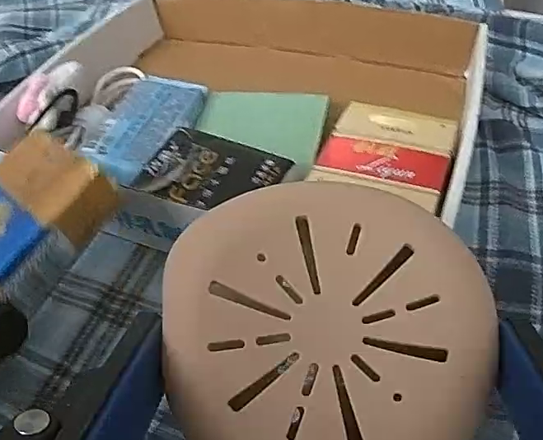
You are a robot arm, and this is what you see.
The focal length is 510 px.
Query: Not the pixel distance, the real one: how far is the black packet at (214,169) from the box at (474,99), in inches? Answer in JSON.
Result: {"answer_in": 4.7}
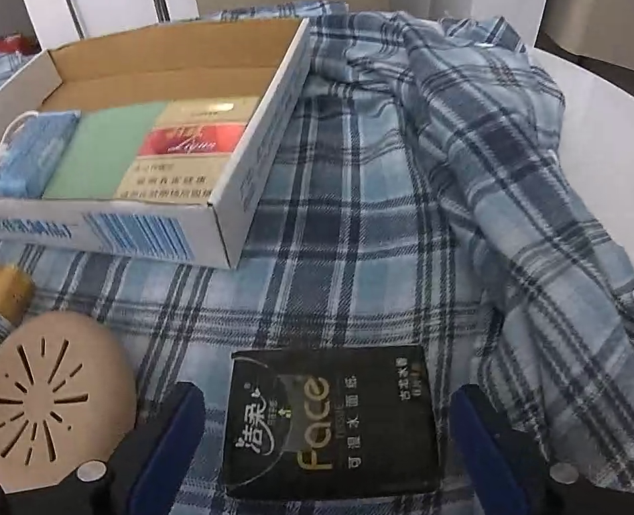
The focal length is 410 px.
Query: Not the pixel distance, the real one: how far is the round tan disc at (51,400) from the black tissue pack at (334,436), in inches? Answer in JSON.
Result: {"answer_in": 4.1}
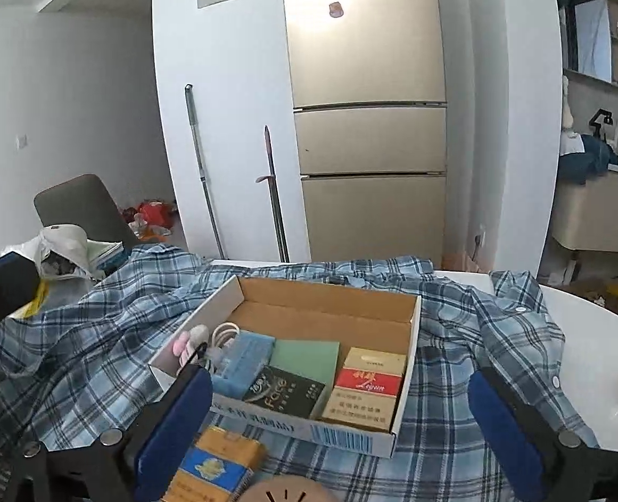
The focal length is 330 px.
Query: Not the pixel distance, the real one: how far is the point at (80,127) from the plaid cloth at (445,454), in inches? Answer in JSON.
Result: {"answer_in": 126.6}
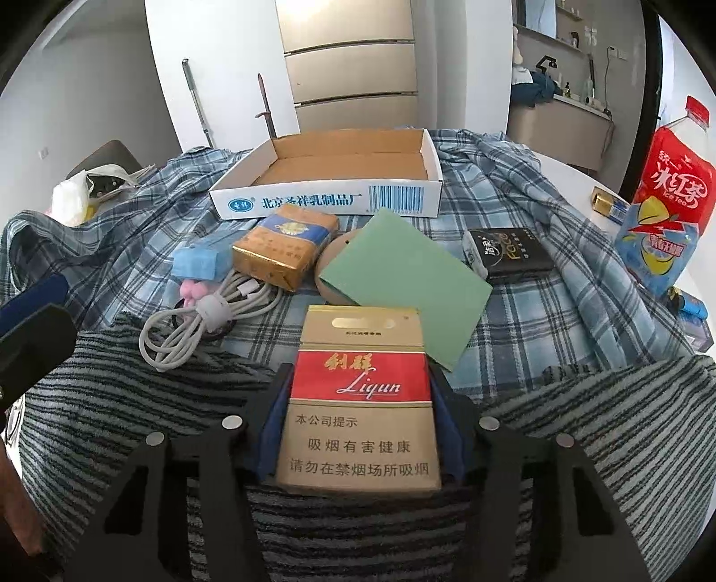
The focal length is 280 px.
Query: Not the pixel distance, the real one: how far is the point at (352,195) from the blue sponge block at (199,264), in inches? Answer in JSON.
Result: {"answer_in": 5.7}
